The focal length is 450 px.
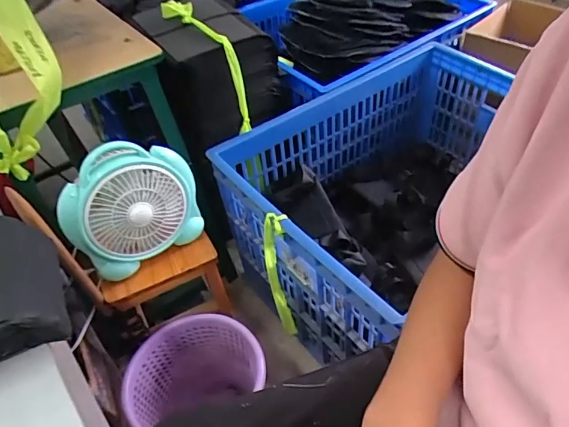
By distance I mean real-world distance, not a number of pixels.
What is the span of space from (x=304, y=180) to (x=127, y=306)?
1.712 ft

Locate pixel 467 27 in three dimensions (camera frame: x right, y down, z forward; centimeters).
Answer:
(58.6, -59.6, 141.9)

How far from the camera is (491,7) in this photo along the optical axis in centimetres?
149.5

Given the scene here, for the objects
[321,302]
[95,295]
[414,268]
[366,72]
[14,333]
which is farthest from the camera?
[366,72]

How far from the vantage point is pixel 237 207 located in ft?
3.590

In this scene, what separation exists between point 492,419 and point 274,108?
110.7cm

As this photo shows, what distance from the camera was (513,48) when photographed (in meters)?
1.489

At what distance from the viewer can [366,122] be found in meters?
1.325

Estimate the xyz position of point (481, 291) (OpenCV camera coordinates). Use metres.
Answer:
(0.126, 0.050, 0.283)

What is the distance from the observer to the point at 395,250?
3.829ft

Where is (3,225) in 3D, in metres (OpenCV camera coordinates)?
(-0.319, 0.013, 0.535)

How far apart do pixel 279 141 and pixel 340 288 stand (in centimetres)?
45.9

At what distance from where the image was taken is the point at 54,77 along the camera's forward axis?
76.3 cm

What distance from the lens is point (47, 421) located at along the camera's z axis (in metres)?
0.414

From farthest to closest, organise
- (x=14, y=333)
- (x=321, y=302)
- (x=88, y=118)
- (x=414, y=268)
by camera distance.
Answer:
(x=88, y=118), (x=414, y=268), (x=321, y=302), (x=14, y=333)

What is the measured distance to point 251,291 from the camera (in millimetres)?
1347

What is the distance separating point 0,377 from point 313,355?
86.0 cm

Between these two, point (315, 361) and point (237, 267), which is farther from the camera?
point (237, 267)

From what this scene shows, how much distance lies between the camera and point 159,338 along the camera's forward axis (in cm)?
98.0

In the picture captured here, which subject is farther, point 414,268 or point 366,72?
point 366,72

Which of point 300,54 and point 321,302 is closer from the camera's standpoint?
point 321,302

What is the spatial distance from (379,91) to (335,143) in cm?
19.3

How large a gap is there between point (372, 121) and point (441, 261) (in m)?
0.995
